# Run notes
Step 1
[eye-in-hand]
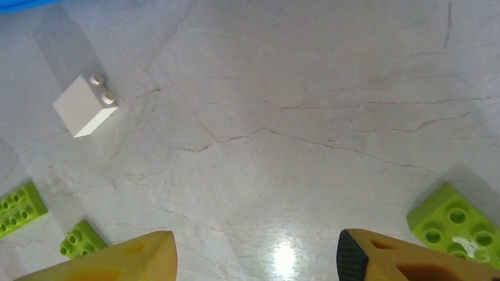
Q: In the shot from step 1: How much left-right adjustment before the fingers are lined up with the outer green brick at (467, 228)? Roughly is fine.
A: Right by 11cm.
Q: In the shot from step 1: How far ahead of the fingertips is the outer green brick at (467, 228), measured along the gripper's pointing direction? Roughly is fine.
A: 6cm.
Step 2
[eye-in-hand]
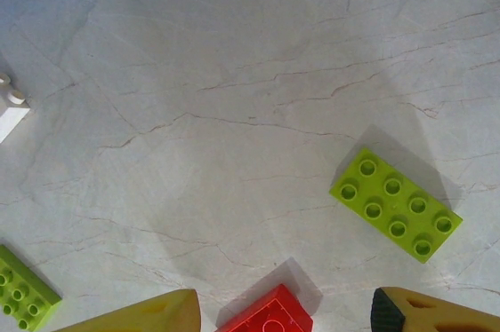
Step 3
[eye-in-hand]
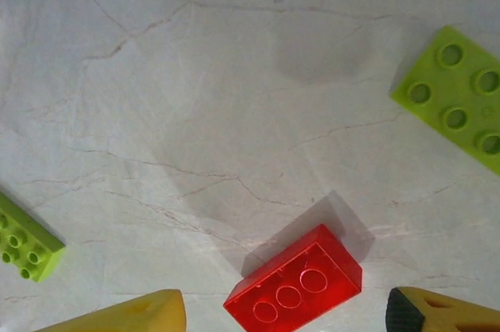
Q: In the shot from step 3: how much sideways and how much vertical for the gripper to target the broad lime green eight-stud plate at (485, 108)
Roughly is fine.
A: Right by 7cm, then up by 4cm.
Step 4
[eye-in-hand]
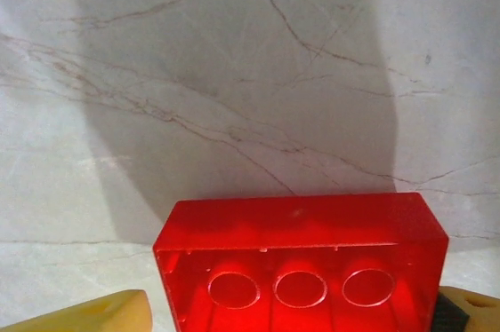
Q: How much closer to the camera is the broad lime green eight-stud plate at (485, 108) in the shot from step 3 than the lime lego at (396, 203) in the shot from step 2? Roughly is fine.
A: 6cm.
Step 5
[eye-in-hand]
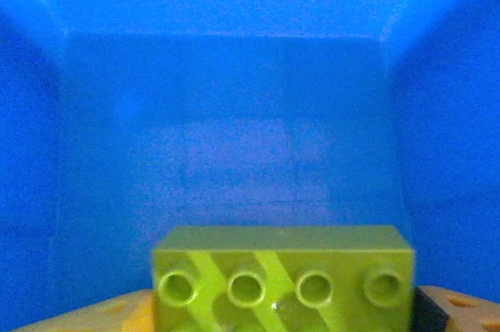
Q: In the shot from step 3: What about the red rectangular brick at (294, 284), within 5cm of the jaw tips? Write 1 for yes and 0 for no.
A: 0
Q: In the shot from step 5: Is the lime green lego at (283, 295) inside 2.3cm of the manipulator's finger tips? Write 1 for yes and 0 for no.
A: 1
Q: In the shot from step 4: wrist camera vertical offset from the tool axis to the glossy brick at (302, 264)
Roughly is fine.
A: Up by 2cm.
